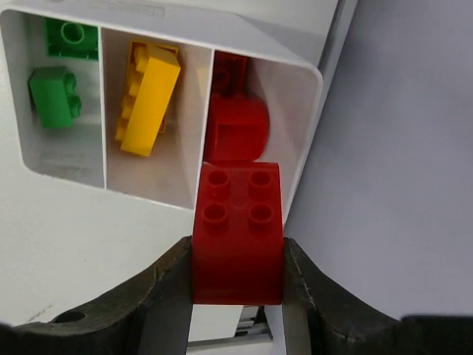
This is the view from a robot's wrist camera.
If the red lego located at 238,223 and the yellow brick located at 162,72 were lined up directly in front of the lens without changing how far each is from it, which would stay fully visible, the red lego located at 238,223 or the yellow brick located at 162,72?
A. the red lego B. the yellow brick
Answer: A. the red lego
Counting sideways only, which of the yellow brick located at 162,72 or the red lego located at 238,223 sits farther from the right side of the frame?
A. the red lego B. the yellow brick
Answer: B. the yellow brick
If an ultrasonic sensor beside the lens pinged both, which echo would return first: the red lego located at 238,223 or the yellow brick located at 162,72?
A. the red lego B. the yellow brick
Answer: A. the red lego
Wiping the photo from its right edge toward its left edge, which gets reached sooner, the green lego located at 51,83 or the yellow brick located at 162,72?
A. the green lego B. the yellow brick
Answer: B. the yellow brick
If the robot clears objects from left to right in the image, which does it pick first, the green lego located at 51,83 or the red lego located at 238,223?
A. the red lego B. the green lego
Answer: B. the green lego
